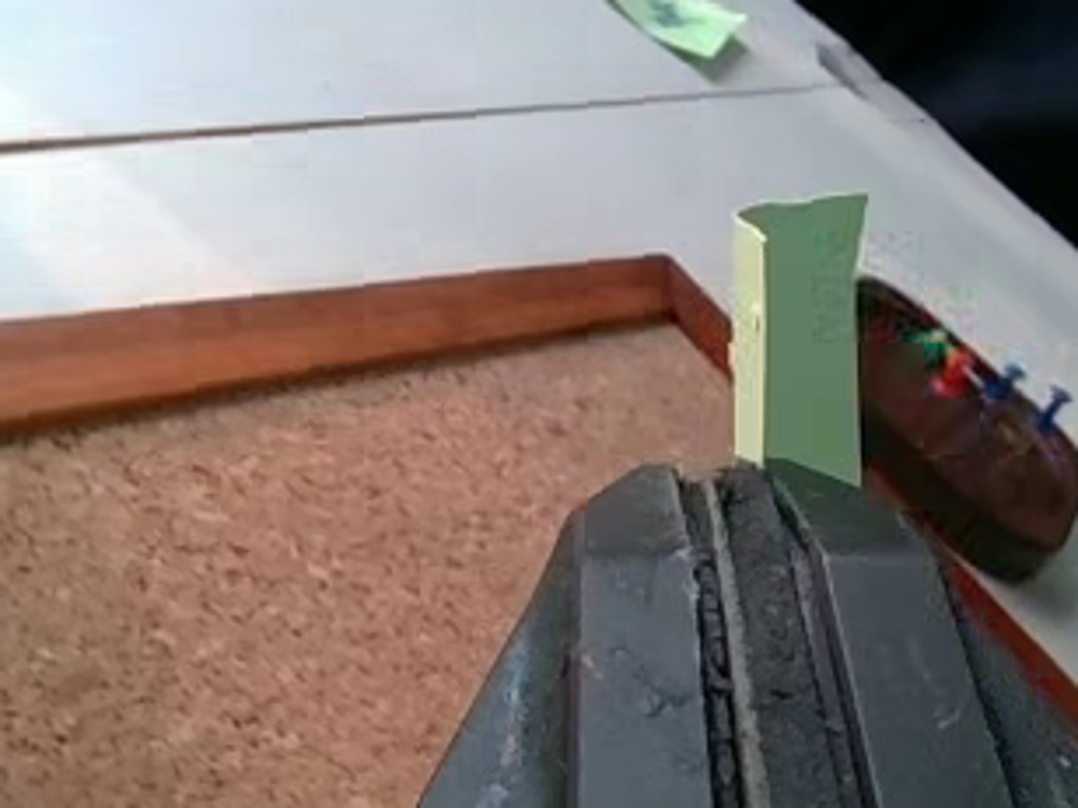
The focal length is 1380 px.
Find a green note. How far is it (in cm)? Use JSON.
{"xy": [792, 362], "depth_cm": 11.7}
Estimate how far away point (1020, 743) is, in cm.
6.9
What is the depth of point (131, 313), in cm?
21.1
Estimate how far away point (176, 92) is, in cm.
29.1
